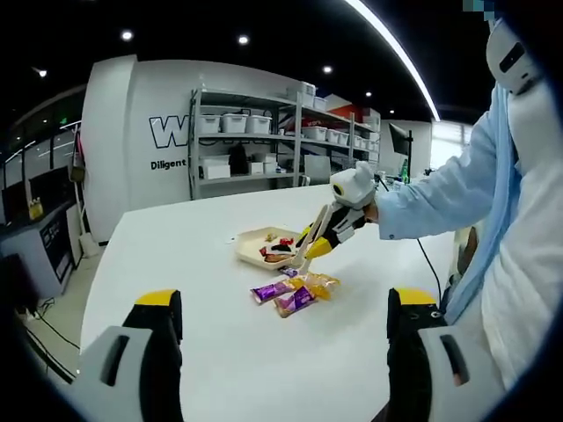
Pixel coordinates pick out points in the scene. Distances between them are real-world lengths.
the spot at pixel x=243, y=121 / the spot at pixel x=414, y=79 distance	10.2 feet
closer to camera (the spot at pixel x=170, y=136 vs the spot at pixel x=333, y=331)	the spot at pixel x=333, y=331
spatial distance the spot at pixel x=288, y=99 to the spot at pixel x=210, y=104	4.2 feet
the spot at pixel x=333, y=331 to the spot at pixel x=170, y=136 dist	9.1 feet
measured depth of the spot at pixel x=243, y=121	6.9 feet
